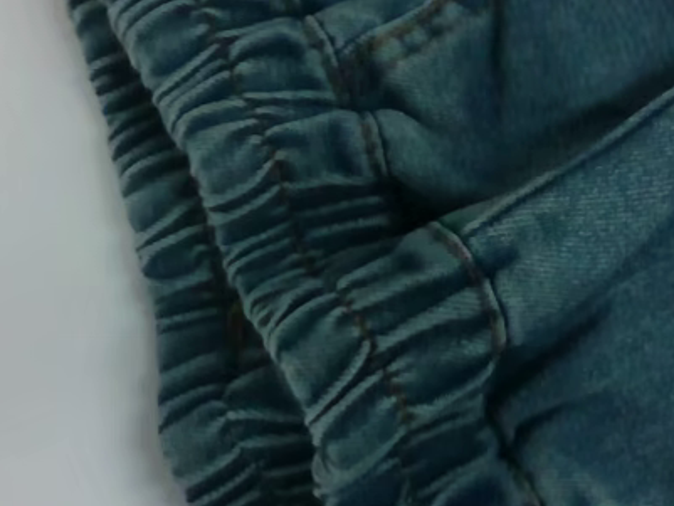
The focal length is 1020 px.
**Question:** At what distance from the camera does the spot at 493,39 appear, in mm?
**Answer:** Roughly 259 millimeters.

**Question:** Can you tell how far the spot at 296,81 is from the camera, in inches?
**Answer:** I'd say 9.7 inches.

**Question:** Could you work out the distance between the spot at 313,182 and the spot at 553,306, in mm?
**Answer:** Roughly 60 millimeters.

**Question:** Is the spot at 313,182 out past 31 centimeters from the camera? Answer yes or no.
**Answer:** No

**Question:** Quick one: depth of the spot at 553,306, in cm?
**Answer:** It's about 22.7 centimeters away.

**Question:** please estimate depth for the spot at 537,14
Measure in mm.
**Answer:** 261 millimeters from the camera.

